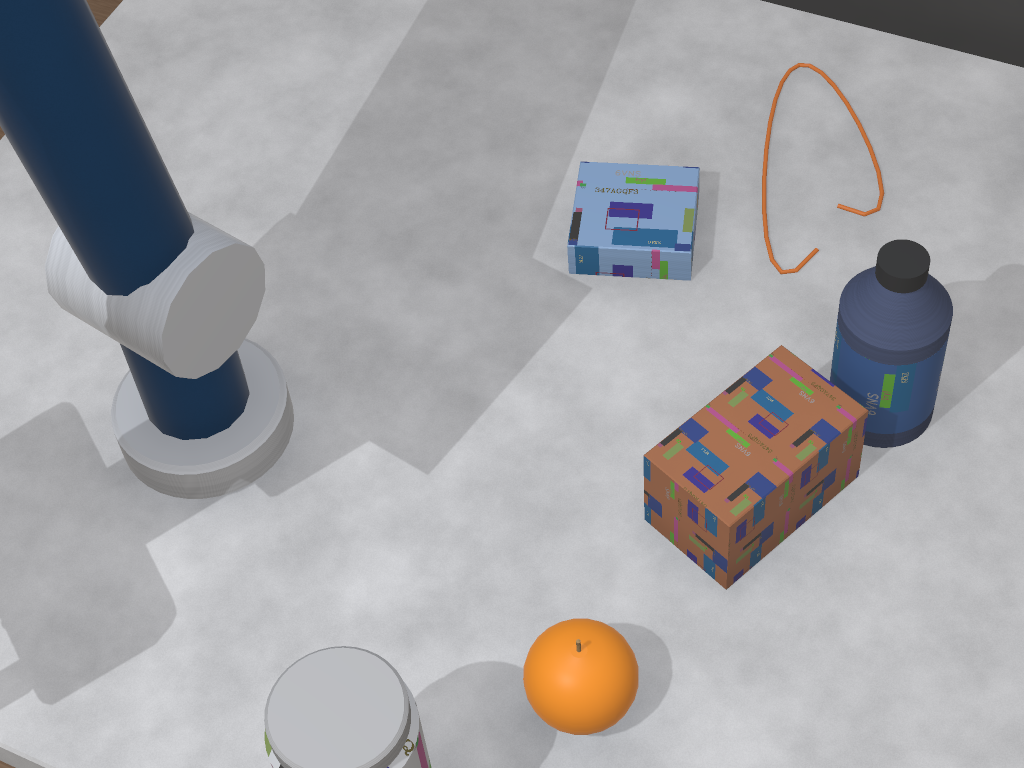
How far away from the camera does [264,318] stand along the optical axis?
1.217m

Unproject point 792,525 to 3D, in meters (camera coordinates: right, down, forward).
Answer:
(0.169, 0.085, 1.076)

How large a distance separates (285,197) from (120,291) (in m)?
0.304

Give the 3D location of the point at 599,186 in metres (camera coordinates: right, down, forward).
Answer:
(0.060, -0.136, 1.230)

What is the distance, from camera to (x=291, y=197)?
1284mm

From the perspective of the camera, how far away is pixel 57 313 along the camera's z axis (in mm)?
1232

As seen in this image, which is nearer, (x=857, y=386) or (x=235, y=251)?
(x=235, y=251)

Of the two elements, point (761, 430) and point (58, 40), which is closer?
point (58, 40)

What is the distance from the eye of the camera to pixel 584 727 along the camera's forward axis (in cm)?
98.2

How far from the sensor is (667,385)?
1159 millimetres

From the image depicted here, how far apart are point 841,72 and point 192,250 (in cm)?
55.7

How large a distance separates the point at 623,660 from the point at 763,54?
0.551m

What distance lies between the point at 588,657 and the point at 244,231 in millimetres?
452

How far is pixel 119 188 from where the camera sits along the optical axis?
928 millimetres

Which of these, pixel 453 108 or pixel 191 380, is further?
pixel 453 108

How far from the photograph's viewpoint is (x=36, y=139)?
88.5cm

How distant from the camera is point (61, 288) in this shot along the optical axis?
1029 mm
